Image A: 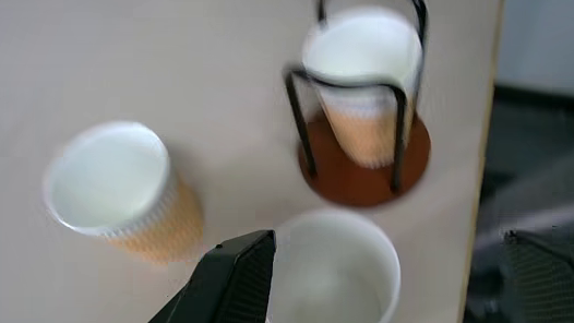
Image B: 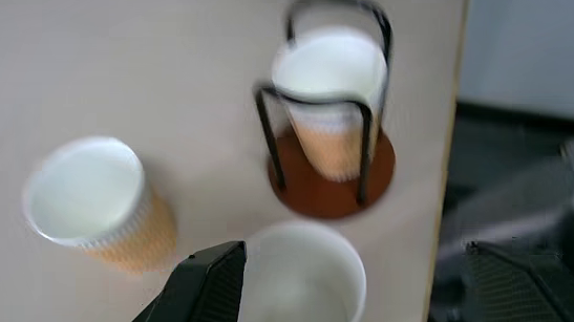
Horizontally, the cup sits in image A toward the left.
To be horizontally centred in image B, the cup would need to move right.
